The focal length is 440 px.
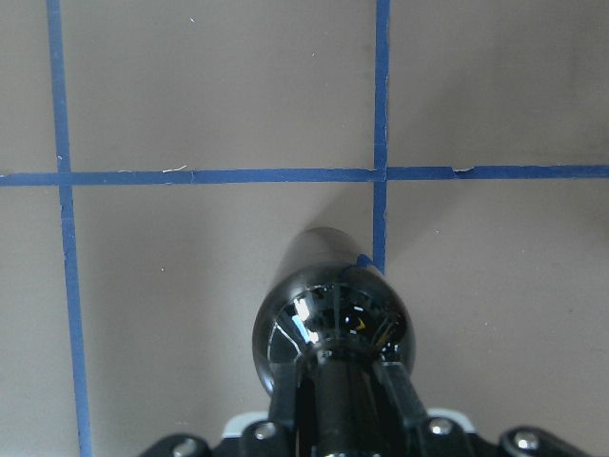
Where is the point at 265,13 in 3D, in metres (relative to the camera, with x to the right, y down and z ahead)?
(-0.032, -0.154, 0.320)

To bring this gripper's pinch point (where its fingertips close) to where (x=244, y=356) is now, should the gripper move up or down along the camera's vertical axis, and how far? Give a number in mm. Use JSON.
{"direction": "down", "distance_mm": 45}

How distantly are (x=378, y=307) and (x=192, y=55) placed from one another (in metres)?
0.245

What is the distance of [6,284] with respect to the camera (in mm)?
347

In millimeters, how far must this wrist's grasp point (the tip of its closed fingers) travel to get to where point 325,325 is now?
24

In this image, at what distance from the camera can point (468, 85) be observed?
1.068 feet

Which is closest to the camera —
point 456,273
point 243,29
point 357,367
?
point 357,367

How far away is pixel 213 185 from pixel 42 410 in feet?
0.777

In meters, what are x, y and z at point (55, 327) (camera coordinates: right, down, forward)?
(-0.204, 0.081, 0.351)

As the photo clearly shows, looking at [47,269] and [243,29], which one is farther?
[47,269]

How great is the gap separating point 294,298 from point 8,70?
0.300 meters

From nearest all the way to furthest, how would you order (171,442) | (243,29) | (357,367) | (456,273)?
(171,442)
(357,367)
(243,29)
(456,273)

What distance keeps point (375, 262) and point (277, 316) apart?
0.567 ft

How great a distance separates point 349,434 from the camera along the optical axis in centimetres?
11.1

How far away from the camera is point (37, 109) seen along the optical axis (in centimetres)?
33.0

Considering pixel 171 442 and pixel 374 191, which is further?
pixel 374 191

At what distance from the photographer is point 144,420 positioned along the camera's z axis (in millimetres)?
361

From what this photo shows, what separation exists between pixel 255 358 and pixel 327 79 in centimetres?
21.8

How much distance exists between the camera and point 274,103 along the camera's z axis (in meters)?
0.328

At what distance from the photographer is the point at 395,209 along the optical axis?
13.28 inches

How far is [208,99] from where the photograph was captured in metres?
0.328

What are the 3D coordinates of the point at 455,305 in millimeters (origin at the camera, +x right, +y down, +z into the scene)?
(115, 63, 347)

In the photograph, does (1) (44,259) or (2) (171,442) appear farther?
(1) (44,259)

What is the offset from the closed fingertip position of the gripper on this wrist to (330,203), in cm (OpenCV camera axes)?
(0.5, -7.7, 17.8)

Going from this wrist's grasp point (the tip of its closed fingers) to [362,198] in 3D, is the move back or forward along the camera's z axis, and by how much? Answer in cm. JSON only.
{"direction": "forward", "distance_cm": 17.7}

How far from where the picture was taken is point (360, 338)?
0.165 metres

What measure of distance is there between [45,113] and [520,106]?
1.171ft
